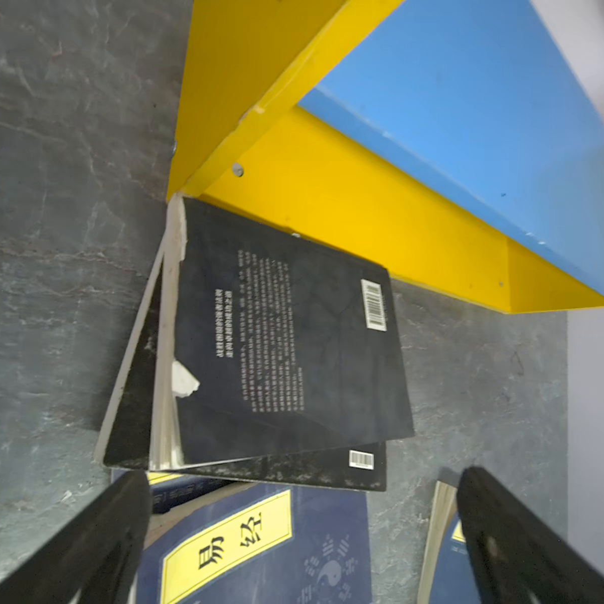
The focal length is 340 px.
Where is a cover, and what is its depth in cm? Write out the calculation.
Location: (286, 336)
Edges: (272, 228), (298, 451)
Apparent span = √((298 - 272)² + (451 - 228)²) = 225 px
Physical span ≈ 14.1 cm
Distance from the camera = focal length · physical span / apparent span = 340 · 14.1 / 225 = 21.3 cm
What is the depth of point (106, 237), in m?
0.205
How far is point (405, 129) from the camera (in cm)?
15.1
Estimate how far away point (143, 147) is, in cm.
22.3
